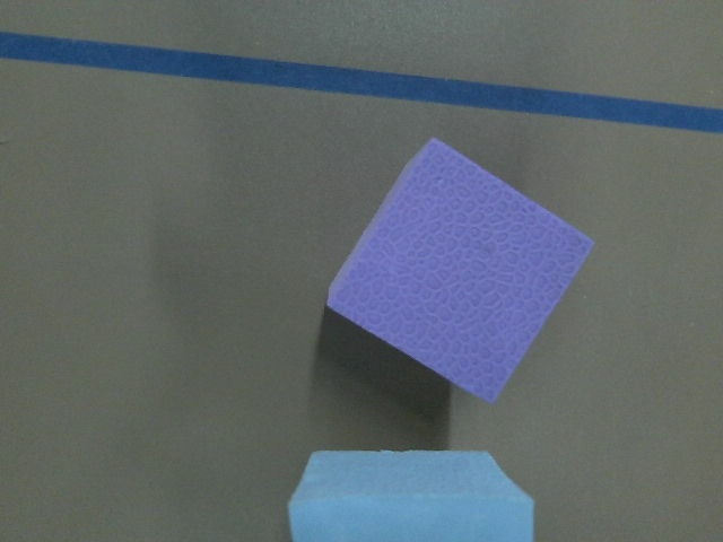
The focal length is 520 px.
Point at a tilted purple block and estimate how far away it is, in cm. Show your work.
Pixel: (464, 267)
Endpoints: (405, 353), (511, 188)
Apparent size = √((511 − 405)² + (353 − 188)²) = 196 px
Physical size ≈ 6.0 cm
Distance from the camera = focal length × physical size ÷ apparent size = 520 × 6.0 ÷ 196 = 15.9 cm
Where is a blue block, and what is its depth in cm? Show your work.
Pixel: (409, 508)
Endpoints: (292, 496), (529, 496)
Apparent size = 529 − 292 = 237 px
Physical size ≈ 5.7 cm
Distance from the camera = focal length × physical size ÷ apparent size = 520 × 5.7 ÷ 237 = 12.5 cm
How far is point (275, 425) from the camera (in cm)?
22.1
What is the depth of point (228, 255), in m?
0.21
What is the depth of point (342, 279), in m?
0.16
